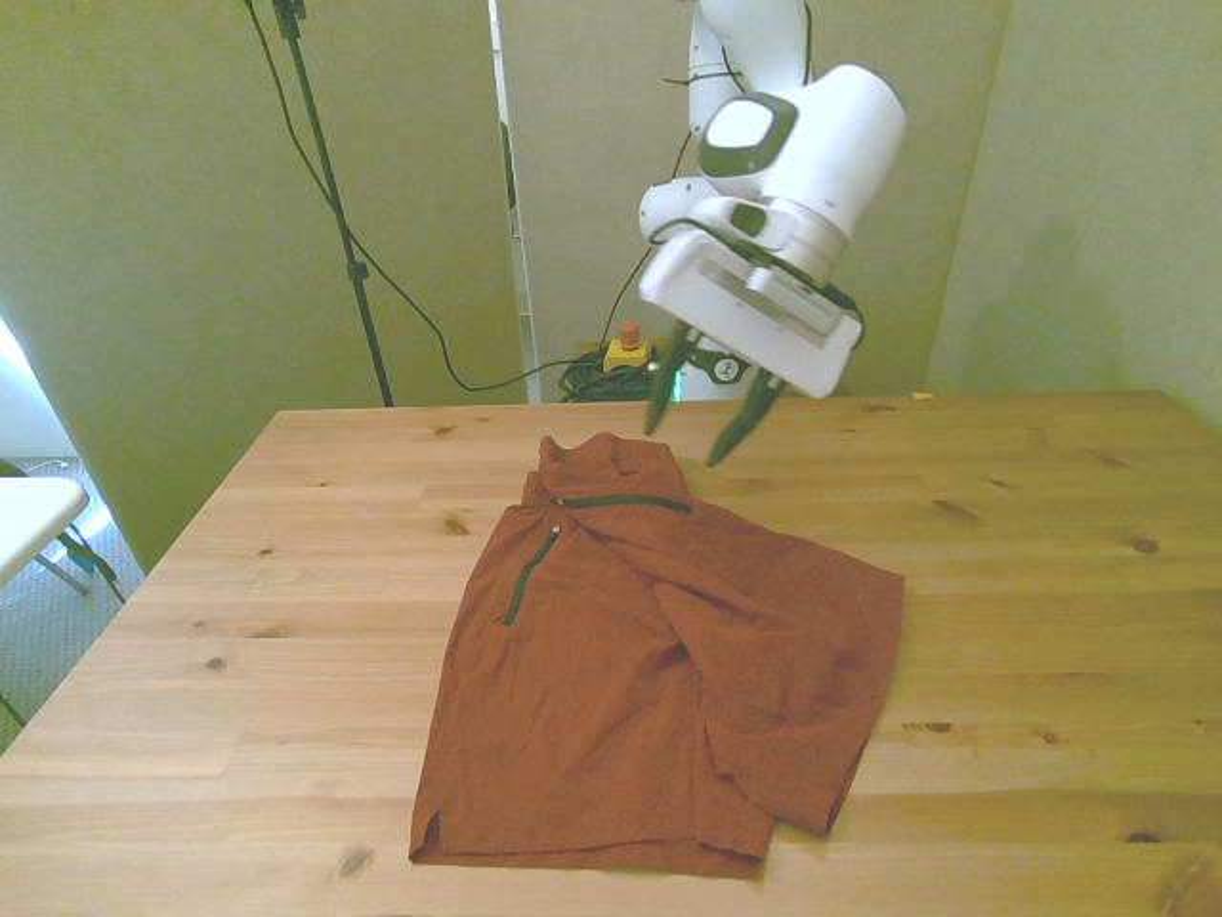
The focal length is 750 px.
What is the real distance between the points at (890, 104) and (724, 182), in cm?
14.7
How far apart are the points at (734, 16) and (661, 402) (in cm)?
42.4
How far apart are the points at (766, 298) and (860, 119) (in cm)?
15.5
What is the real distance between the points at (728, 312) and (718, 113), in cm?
19.0
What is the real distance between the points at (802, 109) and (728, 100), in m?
0.075
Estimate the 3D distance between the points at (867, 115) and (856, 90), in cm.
2.3
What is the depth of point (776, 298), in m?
0.643
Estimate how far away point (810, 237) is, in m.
0.607
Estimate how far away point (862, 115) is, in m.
0.596
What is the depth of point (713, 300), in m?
0.626
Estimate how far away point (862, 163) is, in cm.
60.3
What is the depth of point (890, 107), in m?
0.603
